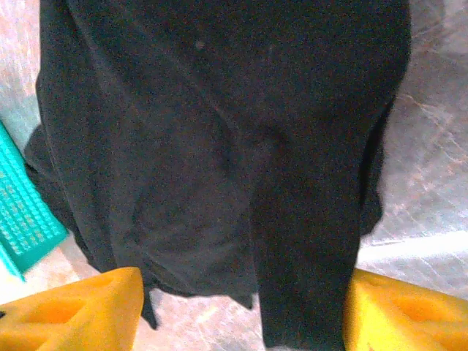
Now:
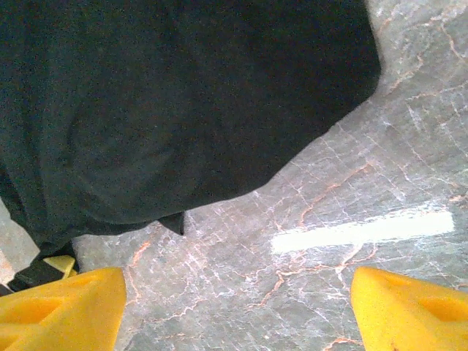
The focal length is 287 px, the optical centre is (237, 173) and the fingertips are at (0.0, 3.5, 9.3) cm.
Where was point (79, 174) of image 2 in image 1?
[146, 249]
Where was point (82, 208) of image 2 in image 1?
[150, 271]
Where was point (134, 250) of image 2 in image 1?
[203, 310]
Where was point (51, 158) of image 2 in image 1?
[119, 233]
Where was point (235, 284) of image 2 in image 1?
out of view
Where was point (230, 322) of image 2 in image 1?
out of view
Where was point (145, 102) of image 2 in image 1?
[206, 198]
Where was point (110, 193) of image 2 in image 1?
[177, 268]
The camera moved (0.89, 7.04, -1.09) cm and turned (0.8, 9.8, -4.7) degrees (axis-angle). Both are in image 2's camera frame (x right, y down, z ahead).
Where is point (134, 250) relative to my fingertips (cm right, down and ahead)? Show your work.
In image 1: (203, 310)
Lens distortion: small
With the camera's turn undone = (203, 310) rotated by (-0.8, -9.8, 4.7) degrees = (139, 315)
Disparity in y = 315 - 250 = 65 px
Pixels from centre = 315 - 173 = 142 px
Depth = (focal length · move down - pixels from centre · move ahead) / disparity = (287 · 7.04 - 142 · (-1.09)) / 65 = (2020.48 - (-154.78)) / 65 = 2175.26 / 65 = 33.5 cm
Right of the camera = (x - centre x) · depth / focal length = (134 - 237) · 33.5 / 287 = -12.0 cm
Down from the camera = (y - centre y) · depth / focal length = (250 - 173) · 33.5 / 287 = 9.0 cm
Offset = (right, down, depth) - fingertips = (-12.0, 9.0, 33.5) - (0.0, 3.5, 9.3) = (-12.0, 5.5, 24.2) cm
Would closing now pinch that exact spot? no
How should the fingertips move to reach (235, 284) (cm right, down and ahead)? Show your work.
In image 1: out of view, so can't triangulate
Depth by eye ≈ 25.6 cm
Right of the camera = (x - centre x) · depth / focal length = (235 - 237) · 25.6 / 287 = -0.2 cm
Down from the camera = (y - centre y) · depth / focal length = (284 - 173) · 25.6 / 287 = 9.9 cm
Offset = (right, down, depth) - fingertips = (-0.2, 9.9, 25.6) - (0.0, 3.5, 9.3) = (-0.2, 6.4, 16.3) cm
Would closing now pinch that exact spot? no
